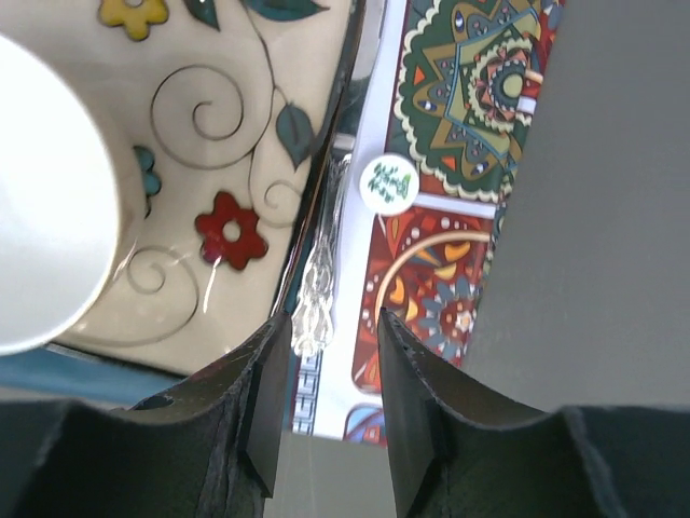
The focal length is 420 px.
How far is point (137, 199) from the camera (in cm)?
17.2
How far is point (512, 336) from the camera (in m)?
0.236
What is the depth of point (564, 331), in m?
0.235
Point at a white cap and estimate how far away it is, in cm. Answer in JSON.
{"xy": [389, 182], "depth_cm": 20.2}
